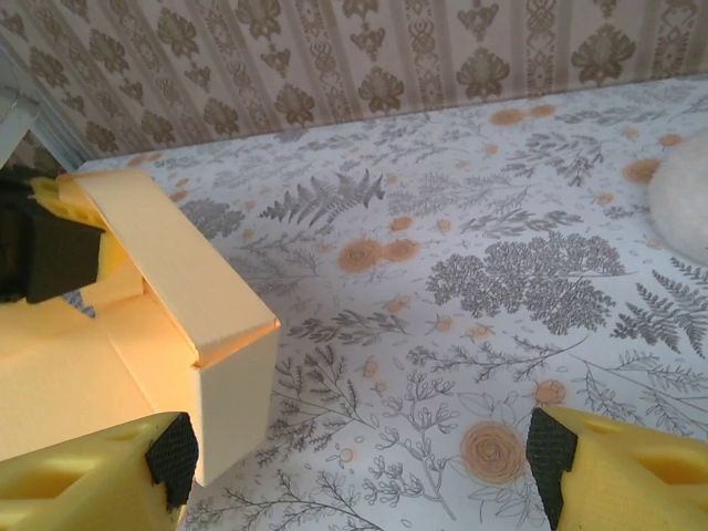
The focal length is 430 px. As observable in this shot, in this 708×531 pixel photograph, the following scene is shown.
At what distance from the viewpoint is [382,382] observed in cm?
32.8

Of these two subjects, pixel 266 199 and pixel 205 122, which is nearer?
pixel 266 199

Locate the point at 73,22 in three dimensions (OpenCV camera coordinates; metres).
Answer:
(-0.436, -0.373, 0.657)

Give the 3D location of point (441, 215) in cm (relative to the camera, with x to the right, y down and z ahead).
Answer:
(8.6, -5.1, 43.8)

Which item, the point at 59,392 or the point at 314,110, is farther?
the point at 314,110

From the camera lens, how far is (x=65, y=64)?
718mm

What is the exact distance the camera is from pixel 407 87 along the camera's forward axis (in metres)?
0.610

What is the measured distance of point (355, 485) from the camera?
11.07 inches

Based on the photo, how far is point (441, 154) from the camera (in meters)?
0.511

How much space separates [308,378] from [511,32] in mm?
476

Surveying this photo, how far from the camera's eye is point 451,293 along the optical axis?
36.7cm

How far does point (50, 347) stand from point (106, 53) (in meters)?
0.603

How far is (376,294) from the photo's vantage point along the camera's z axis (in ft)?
1.280

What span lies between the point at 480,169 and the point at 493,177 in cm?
2.2

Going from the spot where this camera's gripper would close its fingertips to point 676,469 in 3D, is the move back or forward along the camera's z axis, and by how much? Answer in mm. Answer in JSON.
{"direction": "back", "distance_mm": 22}

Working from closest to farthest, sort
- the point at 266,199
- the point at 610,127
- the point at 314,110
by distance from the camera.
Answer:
the point at 610,127 < the point at 266,199 < the point at 314,110

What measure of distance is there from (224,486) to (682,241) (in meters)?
0.375

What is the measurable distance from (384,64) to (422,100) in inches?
2.86

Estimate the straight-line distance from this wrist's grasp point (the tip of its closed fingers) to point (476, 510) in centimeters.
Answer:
20.5

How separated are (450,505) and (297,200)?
37.3 centimetres

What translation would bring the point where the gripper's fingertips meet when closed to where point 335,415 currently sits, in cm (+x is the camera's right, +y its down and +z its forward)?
(-1.7, 7.6, 22.6)

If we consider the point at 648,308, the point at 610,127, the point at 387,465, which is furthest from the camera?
the point at 610,127

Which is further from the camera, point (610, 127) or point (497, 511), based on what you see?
point (610, 127)

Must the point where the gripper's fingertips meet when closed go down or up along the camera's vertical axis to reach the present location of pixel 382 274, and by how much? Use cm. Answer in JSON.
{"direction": "up", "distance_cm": 2.7}

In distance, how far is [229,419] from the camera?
200 mm

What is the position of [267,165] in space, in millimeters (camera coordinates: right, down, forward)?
(-127, -141, 610)

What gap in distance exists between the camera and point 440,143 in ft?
1.733
